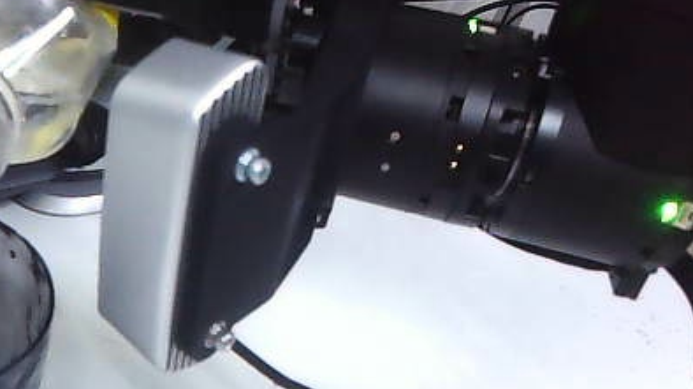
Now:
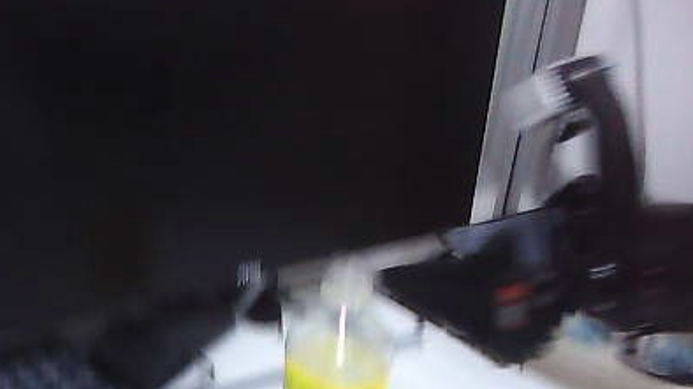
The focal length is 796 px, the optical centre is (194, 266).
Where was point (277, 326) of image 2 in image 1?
hidden
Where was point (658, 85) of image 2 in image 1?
out of view
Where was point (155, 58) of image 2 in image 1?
out of view
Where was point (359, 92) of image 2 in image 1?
out of view
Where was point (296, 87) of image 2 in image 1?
out of view
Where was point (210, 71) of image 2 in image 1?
out of view
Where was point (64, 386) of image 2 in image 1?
out of view
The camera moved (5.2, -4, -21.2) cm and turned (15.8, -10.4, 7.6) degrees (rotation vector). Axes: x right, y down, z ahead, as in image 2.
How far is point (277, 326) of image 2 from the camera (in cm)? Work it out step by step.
Same point in image 1: hidden, so can't triangulate
Depth ~ 77.3 cm
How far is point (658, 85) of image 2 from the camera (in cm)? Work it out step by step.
Same point in image 1: out of view, so can't triangulate
Depth ~ 82.7 cm
